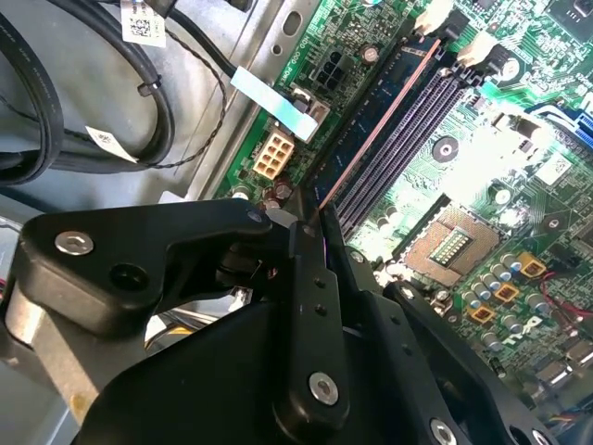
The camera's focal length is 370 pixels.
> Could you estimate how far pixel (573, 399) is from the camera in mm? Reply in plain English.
Pixel (573, 399) sits about 217 millimeters away.
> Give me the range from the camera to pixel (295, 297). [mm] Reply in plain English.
Its depth is about 84 millimeters.
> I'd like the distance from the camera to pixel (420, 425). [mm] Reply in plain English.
Approximately 62 millimeters.
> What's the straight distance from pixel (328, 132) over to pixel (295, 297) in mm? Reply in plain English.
Looks like 93 millimeters.
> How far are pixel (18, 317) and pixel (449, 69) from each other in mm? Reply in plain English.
Somewhere around 154 millimeters.
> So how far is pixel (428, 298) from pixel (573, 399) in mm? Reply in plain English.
113 millimeters
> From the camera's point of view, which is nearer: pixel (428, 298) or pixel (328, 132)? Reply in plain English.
Pixel (328, 132) is nearer the lens.
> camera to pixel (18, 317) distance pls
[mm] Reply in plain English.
Approximately 69 millimeters.
